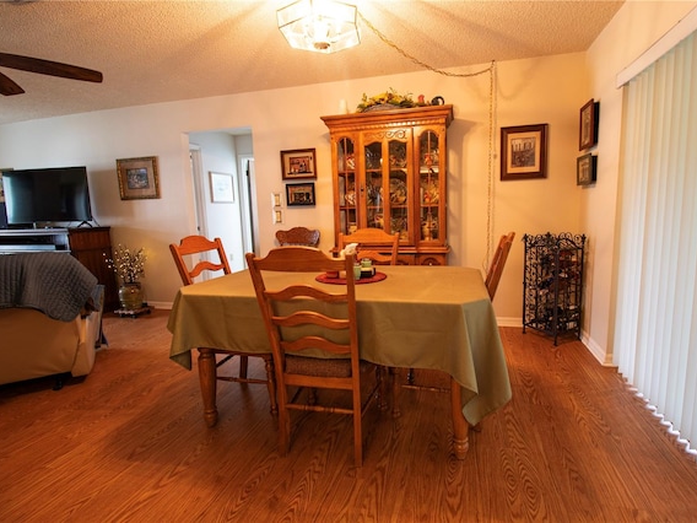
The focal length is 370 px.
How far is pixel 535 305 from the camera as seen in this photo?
313 centimetres

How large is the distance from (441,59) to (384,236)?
1.71m

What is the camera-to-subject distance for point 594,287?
8.86 feet

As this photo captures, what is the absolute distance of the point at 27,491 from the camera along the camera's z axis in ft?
5.30

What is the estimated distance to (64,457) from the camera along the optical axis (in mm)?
1837

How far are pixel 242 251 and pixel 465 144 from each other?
3925 millimetres

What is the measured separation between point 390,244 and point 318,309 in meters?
1.52

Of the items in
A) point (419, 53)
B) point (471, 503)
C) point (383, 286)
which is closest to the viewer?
point (471, 503)

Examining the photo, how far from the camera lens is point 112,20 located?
2393 millimetres

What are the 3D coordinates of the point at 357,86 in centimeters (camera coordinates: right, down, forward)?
(10, -168, 352)

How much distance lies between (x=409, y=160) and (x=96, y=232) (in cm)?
378

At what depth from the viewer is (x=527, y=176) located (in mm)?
3174

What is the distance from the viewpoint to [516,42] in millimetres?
2749

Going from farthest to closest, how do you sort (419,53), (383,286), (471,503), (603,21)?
(419,53) → (603,21) → (383,286) → (471,503)

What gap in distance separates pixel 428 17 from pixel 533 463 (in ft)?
8.65

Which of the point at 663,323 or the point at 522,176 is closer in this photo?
the point at 663,323

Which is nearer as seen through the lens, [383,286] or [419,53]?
[383,286]

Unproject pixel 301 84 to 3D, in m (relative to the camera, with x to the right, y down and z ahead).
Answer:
(-0.46, -1.75, 3.65)

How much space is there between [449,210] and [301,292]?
234 cm

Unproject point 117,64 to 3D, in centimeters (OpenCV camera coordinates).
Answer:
(-189, -161, 309)

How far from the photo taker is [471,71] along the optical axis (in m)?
3.19

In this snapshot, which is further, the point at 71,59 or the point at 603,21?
the point at 71,59

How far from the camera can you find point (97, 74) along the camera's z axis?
7.29 ft
